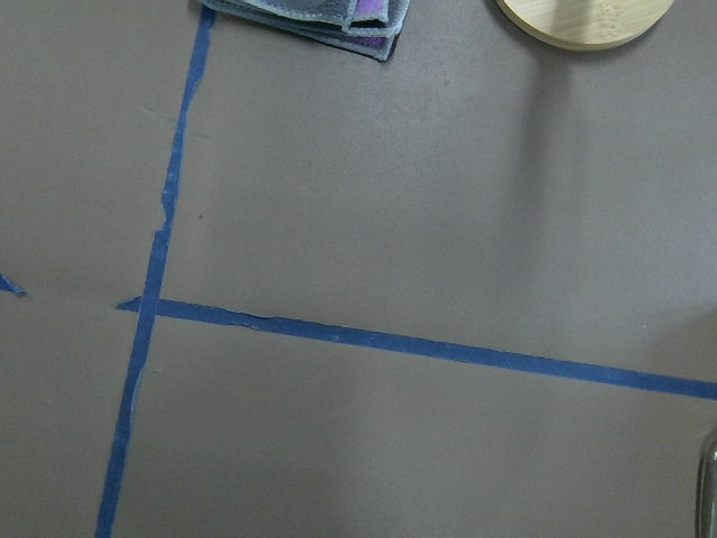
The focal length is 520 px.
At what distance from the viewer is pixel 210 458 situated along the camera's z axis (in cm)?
30.1

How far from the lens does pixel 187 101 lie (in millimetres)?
321

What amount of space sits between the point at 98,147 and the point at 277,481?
22.8cm

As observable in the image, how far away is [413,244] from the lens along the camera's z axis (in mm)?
315

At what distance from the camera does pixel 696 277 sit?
316 millimetres

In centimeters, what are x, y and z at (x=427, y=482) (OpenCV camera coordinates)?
(3.9, 12.5, 30.2)

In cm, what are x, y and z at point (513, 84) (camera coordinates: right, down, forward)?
(9.7, -11.5, 32.6)

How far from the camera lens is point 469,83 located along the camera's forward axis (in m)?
0.325

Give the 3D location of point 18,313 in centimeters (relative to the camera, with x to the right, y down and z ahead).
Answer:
(-20.3, 2.7, 30.7)

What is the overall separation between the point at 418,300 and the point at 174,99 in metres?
0.195

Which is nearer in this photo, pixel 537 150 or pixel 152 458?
pixel 152 458

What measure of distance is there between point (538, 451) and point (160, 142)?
293 millimetres

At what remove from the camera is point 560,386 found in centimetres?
30.8

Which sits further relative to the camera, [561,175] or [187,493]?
[561,175]

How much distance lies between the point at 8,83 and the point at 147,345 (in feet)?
0.611

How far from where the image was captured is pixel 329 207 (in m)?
0.316

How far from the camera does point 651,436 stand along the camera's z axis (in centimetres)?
30.6

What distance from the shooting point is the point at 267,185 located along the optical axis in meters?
0.317

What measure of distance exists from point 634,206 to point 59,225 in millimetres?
351

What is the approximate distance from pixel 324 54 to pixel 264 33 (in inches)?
1.57
